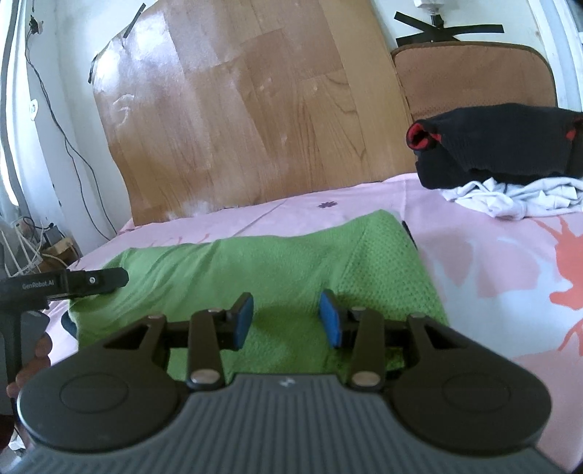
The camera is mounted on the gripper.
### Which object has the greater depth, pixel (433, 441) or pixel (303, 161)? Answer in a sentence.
The farther one is pixel (303, 161).

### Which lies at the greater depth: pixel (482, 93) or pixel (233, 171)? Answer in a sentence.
That would be pixel (233, 171).

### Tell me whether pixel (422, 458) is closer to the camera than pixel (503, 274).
yes

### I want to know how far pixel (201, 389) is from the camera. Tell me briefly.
Looks like 5.3 cm.

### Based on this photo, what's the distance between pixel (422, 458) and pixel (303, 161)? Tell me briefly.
Best guess: 47.0 cm.

